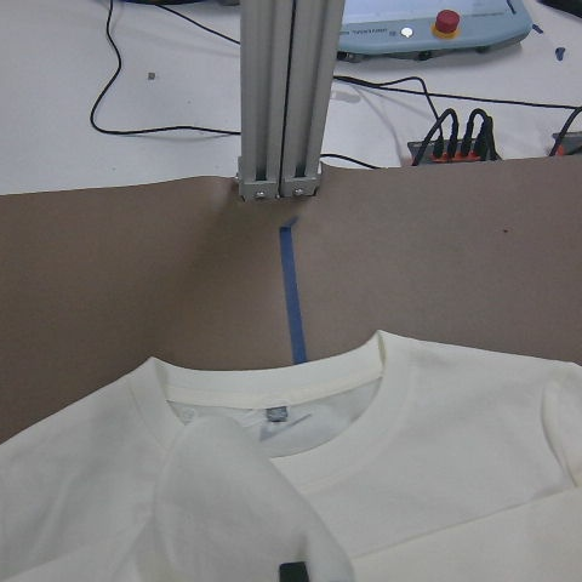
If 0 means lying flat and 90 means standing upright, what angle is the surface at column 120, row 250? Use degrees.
0
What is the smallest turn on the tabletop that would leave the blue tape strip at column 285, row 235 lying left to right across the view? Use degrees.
87
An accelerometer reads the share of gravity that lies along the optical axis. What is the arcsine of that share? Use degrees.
60
